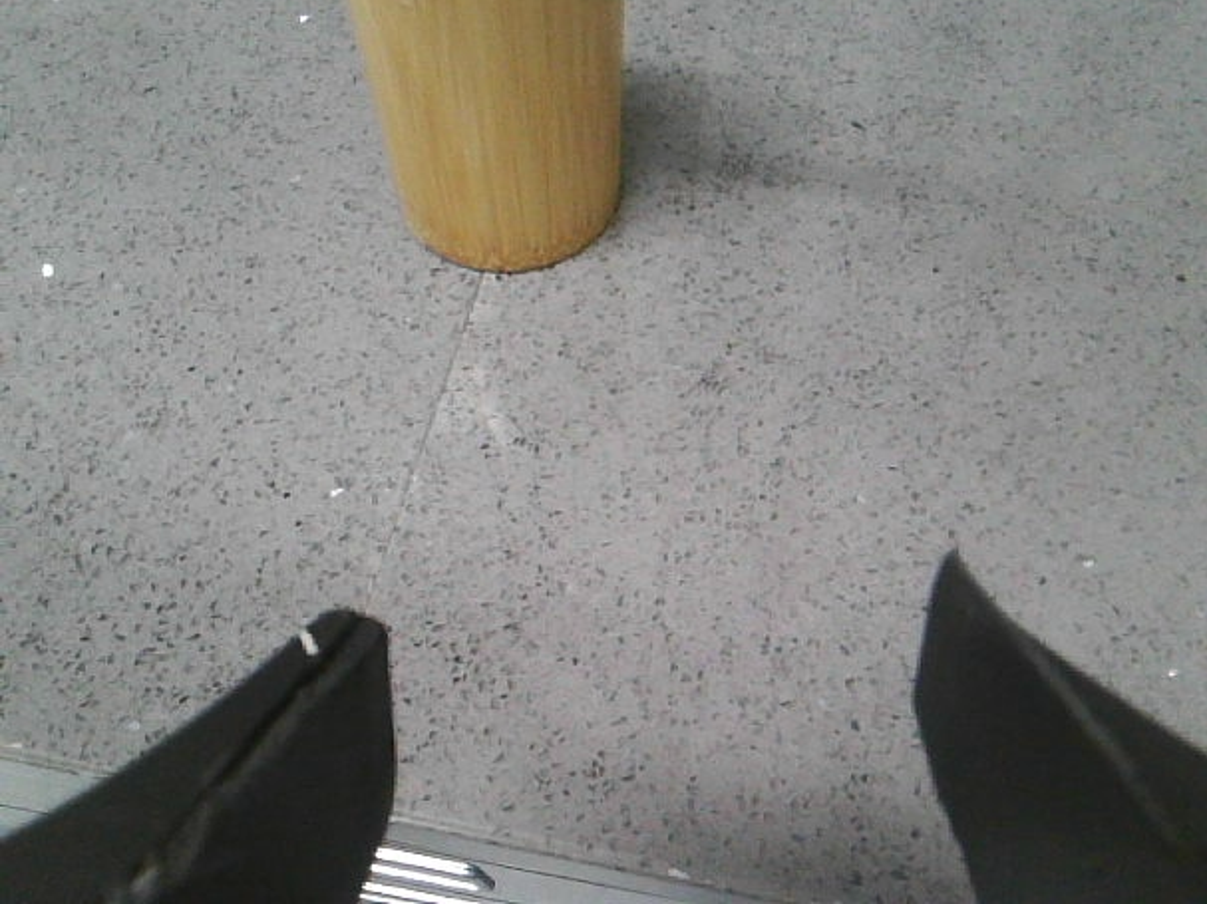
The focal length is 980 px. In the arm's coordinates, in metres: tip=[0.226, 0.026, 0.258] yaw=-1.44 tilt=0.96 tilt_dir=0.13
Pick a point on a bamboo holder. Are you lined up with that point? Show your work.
Bamboo holder: pixel (492, 48)
Going straight down, the gripper lands at: (663, 881)
Gap right in the picture: about -0.039 m
Gap up in the picture: about 0.190 m
Picture right, in the arm's axes = (cos(yaw), sin(yaw)) = (cos(-1.44), sin(-1.44)) = (0.130, -0.991)
Picture up, in the arm's axes = (-sin(yaw), cos(yaw)) = (0.991, 0.130)
Move = gap right * picture right + gap up * picture up = -0.039 * (0.130, -0.991) + 0.190 * (0.991, 0.130) = (0.183, 0.063) m
Goal = tip + move = (0.226, 0.026) + (0.183, 0.063) = (0.409, 0.089) m
Length of the move = sqrt(0.183^2 + 0.063^2) = 0.194 m
Lined up (within 0.02 m)? 0.194 >= 0.02, so no
